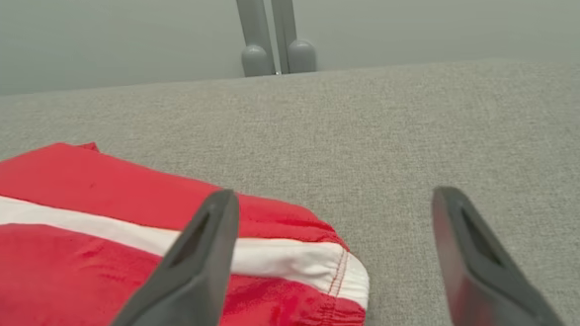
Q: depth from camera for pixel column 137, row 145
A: 34.7 centimetres or so.
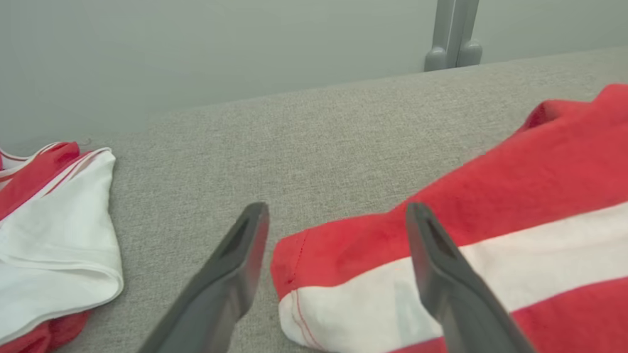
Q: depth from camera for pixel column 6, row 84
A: 57.0 centimetres or so.
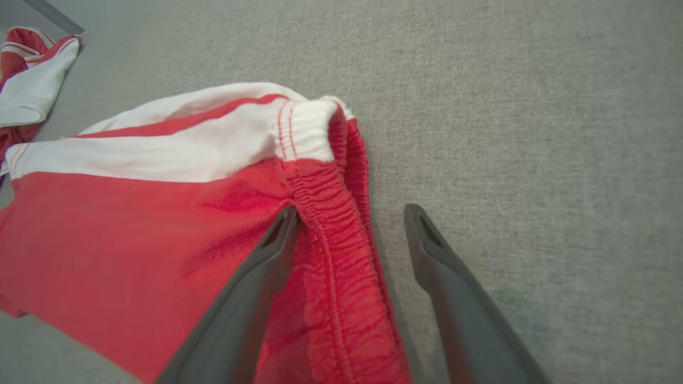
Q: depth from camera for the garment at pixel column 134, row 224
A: 15.3 centimetres or so.
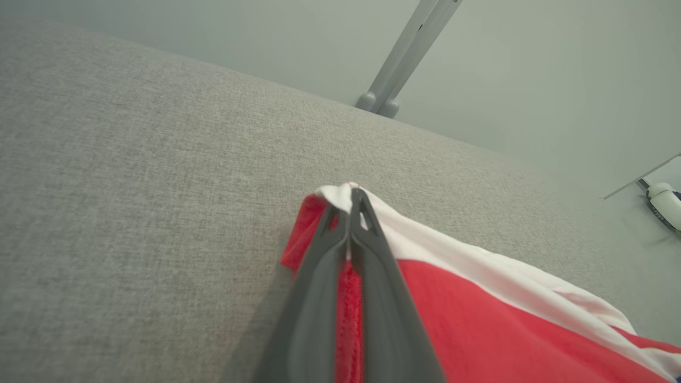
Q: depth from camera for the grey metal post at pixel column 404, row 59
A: 54.8 centimetres or so.
